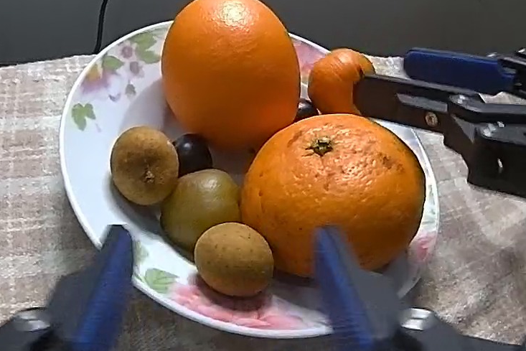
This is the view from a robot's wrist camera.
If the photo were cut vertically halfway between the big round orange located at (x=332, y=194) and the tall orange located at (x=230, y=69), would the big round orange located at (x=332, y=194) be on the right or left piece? Right.
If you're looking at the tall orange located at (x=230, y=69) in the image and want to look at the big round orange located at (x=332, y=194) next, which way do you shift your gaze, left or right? Right.
